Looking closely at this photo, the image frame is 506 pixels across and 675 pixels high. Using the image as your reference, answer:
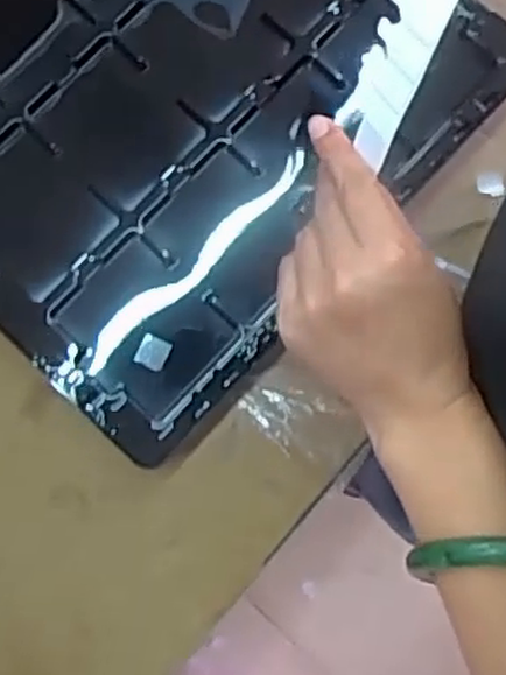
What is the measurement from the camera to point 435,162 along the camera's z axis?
565 mm

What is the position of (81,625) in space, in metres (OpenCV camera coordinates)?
(-0.113, 0.186, 0.579)

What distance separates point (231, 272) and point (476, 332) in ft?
0.556

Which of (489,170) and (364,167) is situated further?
(489,170)

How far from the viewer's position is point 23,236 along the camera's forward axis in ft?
1.814

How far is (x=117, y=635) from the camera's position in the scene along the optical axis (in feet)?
1.900

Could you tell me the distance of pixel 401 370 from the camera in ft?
1.310

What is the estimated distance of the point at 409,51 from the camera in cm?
35.8

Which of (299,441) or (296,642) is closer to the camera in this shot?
(299,441)

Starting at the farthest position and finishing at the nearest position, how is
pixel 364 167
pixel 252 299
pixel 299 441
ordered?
pixel 299 441 > pixel 252 299 > pixel 364 167

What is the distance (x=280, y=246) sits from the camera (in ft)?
1.814

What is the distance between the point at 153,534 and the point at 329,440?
13.6cm

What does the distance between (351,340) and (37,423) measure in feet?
0.924

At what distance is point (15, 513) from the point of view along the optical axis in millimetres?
587

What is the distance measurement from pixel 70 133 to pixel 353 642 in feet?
3.206

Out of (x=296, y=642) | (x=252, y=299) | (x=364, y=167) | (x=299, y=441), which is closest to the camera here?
(x=364, y=167)

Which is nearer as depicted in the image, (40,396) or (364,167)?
(364,167)

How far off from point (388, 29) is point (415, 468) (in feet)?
0.649

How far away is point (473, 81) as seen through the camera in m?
0.551

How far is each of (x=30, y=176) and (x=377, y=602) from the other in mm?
970

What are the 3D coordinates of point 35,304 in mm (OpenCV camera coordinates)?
(-138, -21, 540)

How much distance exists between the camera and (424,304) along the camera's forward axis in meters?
0.389

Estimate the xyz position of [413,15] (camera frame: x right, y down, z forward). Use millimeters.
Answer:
(65, -131, 345)
